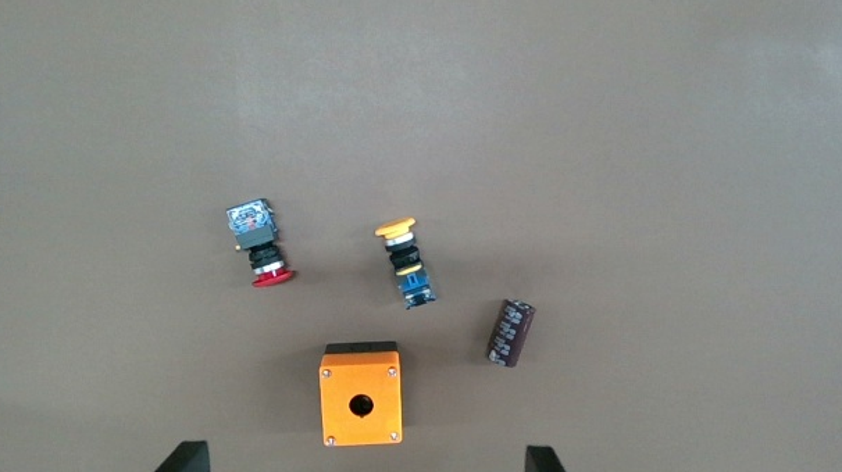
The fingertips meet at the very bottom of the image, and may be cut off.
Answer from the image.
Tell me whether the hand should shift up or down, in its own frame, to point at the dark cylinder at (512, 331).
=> Down
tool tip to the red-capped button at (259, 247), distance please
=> 14.2 in
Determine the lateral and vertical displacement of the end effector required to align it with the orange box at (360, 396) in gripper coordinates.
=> 1.2 in left and 4.1 in down
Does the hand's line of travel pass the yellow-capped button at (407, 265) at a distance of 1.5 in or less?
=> Yes
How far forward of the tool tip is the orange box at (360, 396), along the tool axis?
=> 13.1 in
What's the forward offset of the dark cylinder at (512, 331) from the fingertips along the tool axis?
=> 13.9 in
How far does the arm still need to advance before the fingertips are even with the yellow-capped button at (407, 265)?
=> 13.3 in
